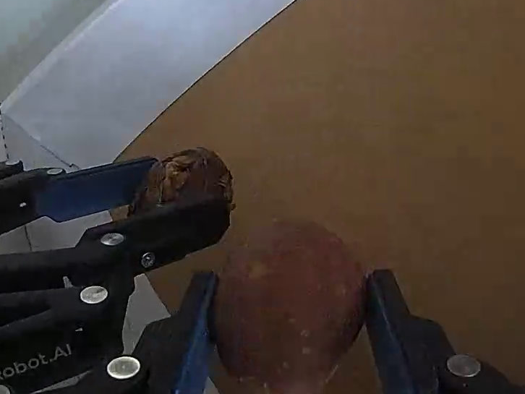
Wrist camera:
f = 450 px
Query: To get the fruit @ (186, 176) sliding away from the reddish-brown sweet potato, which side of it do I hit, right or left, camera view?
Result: Right.
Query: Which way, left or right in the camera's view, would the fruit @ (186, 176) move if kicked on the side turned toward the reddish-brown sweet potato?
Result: Left.
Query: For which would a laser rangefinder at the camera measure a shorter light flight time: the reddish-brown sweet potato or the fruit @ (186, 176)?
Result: The reddish-brown sweet potato.
